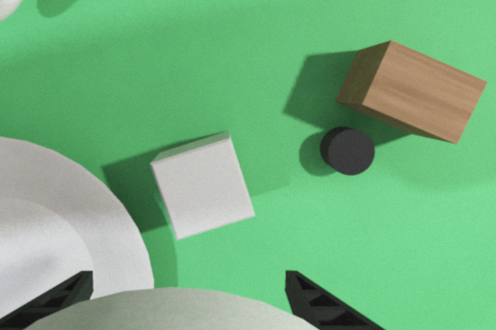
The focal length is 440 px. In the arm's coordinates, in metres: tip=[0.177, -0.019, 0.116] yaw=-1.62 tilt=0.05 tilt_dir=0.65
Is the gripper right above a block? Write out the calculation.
Block: at (202, 185)
Where the gripper would land: (201, 204)
Gap right in the picture ~ 0.000 m
Gap up in the picture ~ 0.012 m
Picture right, in the arm's axes = (cos(yaw), sin(yaw)) = (cos(-1.62), sin(-1.62)) = (-0.049, -0.999)
Picture up, in the arm's axes = (-sin(yaw), cos(yaw)) = (0.999, -0.049)
Move = gap right * picture right + gap up * picture up = 0.000 * (-0.049, -0.999) + 0.012 * (0.999, -0.049) = (0.012, -0.001) m
New position = tip + move = (0.177, -0.019) + (0.012, -0.001) = (0.189, -0.020) m
Distance to move = sqrt(0.012**2 + (-0.001)**2) = 0.012 m
Lined up (within 0.02 m)? 0.012 < 0.02, so yes
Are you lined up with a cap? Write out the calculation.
Cap: at (347, 150)
Where the gripper would land: (201, 204)
Gap right in the picture ~ 0.092 m
Gap up in the picture ~ 0.031 m
Picture right, in the arm's axes = (cos(yaw), sin(yaw)) = (cos(-1.62), sin(-1.62)) = (-0.049, -0.999)
Picture up, in the arm's axes = (-sin(yaw), cos(yaw)) = (0.999, -0.049)
Move = gap right * picture right + gap up * picture up = 0.092 * (-0.049, -0.999) + 0.031 * (0.999, -0.049) = (0.026, -0.093) m
New position = tip + move = (0.177, -0.019) + (0.026, -0.093) = (0.203, -0.112) m
Distance to move = sqrt(0.026**2 + (-0.093)**2) = 0.097 m
Lined up (within 0.02 m)? 0.097 >= 0.02, so no
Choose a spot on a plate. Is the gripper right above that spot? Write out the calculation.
Plate: at (29, 231)
Where the gripper would land: (201, 204)
Gap right in the picture ~ -0.121 m
Gap up in the picture ~ -0.033 m
Picture right, in the arm's axes = (cos(yaw), sin(yaw)) = (cos(-1.62), sin(-1.62)) = (-0.049, -0.999)
Picture up, in the arm's axes = (-sin(yaw), cos(yaw)) = (0.999, -0.049)
Move = gap right * picture right + gap up * picture up = -0.121 * (-0.049, -0.999) + (-0.033) * (0.999, -0.049) = (-0.027, 0.122) m
New position = tip + move = (0.177, -0.019) + (-0.027, 0.122) = (0.150, 0.103) m
Distance to move = sqrt((-0.027)**2 + 0.122**2) = 0.125 m
Lined up (within 0.02 m)? 0.125 >= 0.02, so no
